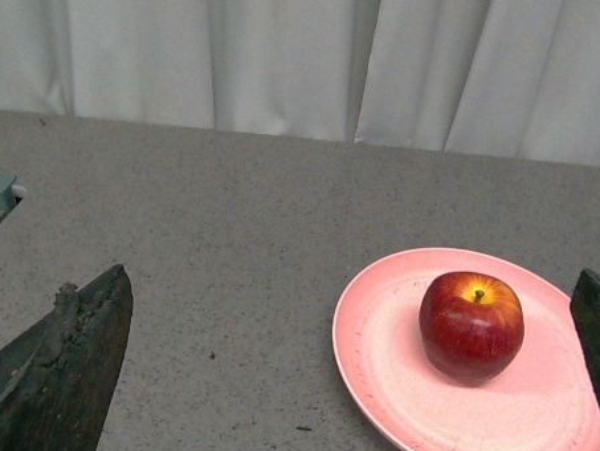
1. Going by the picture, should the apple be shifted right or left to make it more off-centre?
right
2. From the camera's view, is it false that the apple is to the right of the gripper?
no
